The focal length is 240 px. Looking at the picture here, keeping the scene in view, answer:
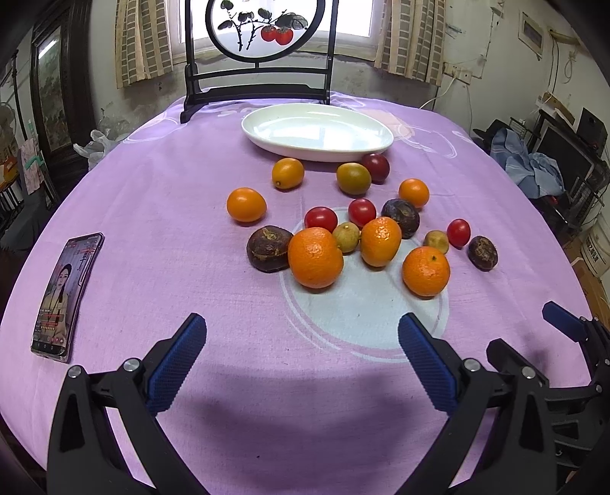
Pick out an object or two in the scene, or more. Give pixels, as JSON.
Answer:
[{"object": "round persimmon painting", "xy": [263, 30]}, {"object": "phone", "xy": [66, 289]}, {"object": "empty white oval plate", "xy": [282, 142]}]

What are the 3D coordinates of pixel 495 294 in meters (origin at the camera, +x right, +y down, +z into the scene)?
(0.208, 0.046, 0.184)

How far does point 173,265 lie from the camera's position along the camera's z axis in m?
0.191

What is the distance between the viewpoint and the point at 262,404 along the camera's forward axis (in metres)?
0.125

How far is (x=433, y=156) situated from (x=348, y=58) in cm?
87.2

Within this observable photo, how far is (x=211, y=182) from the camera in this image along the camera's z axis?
273 millimetres

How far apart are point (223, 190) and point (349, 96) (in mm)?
539

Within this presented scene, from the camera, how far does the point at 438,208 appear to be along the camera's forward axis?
273mm

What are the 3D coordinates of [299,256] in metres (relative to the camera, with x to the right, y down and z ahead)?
(-0.002, 0.004, 0.164)

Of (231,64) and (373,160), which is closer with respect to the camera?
(373,160)

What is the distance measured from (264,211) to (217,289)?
90mm

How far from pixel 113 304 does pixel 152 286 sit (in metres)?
0.046

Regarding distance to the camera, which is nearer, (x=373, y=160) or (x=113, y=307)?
(x=113, y=307)

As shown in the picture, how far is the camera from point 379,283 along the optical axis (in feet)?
0.627

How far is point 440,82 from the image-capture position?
73.3 cm

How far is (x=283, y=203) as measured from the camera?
25.2 cm

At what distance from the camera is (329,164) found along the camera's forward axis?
0.313 m

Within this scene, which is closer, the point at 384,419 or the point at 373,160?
the point at 384,419
